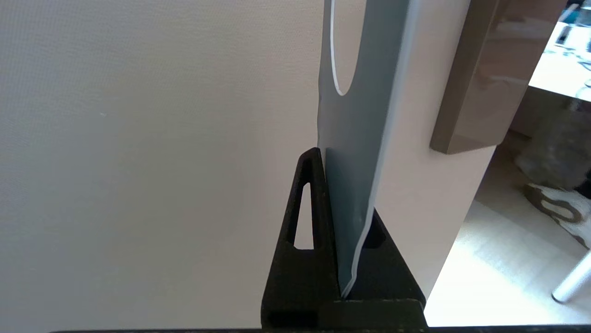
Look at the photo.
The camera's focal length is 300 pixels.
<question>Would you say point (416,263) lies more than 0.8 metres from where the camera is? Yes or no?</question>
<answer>no</answer>
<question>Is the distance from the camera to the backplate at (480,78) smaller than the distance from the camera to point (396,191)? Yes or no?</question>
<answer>yes</answer>
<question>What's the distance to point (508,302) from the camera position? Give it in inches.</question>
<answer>41.9 inches</answer>
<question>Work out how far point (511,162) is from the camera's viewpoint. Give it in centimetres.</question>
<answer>170.3 centimetres</answer>
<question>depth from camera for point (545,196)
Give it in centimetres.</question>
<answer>135.4 centimetres</answer>
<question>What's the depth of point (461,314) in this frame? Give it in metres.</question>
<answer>1.034 metres</answer>
